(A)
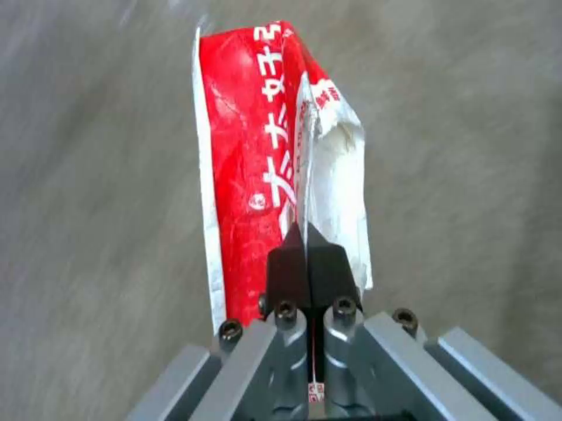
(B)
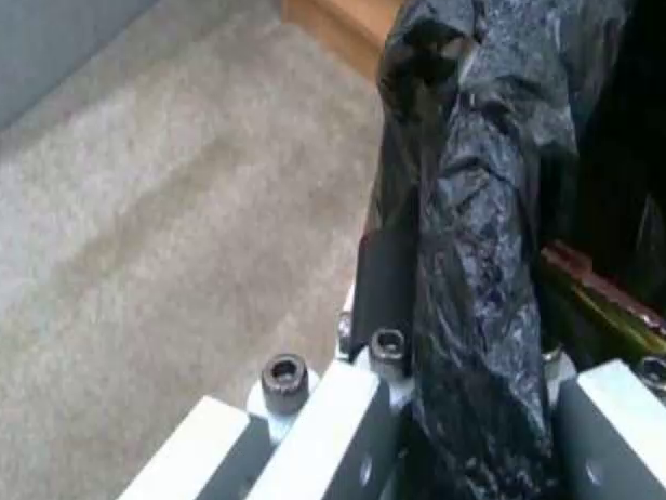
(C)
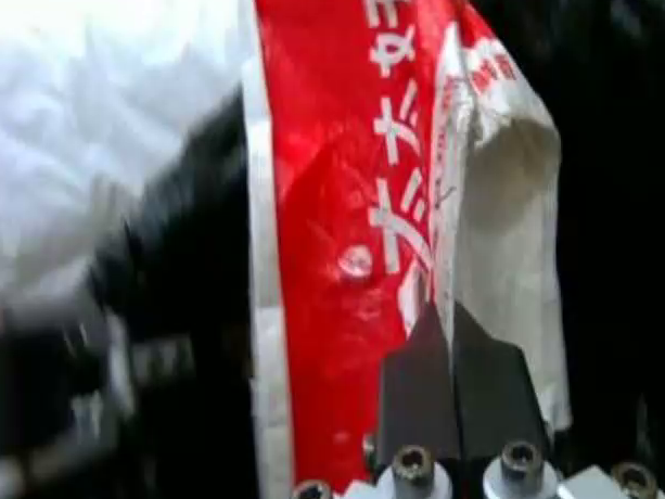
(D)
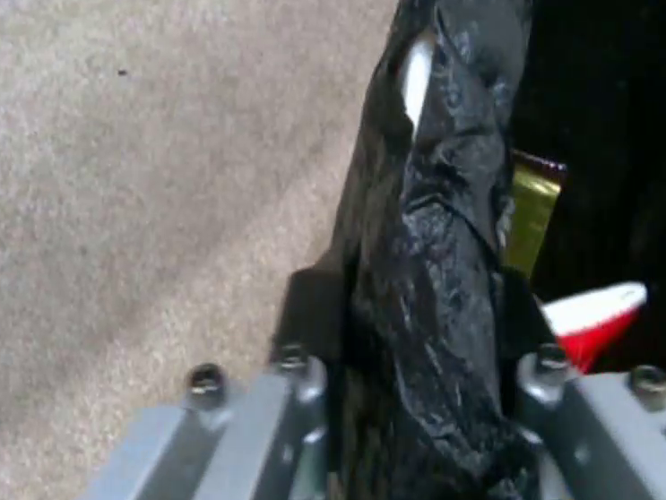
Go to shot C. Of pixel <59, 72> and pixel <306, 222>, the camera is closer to pixel <306, 222>.
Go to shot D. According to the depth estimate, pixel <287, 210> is 0.347 metres from the camera.
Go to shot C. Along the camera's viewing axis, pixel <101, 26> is 0.614 metres out.
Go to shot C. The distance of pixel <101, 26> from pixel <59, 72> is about 0.057 metres.
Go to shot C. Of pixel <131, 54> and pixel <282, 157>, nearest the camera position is pixel <282, 157>.
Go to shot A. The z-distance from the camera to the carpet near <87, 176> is 0.377 metres.
